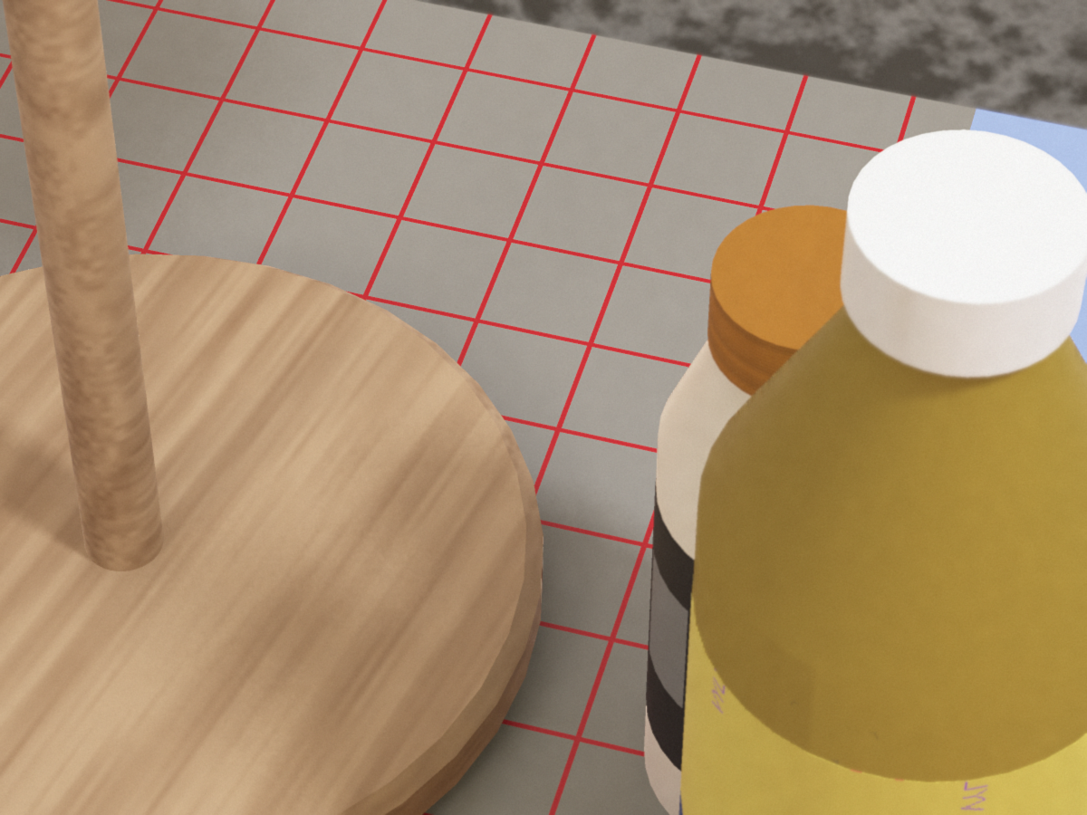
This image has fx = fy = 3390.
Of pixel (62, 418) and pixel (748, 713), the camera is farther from pixel (62, 418).
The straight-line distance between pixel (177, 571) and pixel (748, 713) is 168 millimeters.
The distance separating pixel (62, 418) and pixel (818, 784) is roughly 213 millimeters.
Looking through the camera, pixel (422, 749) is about 571 millimeters away.
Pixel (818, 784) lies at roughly 456 millimeters from the camera.
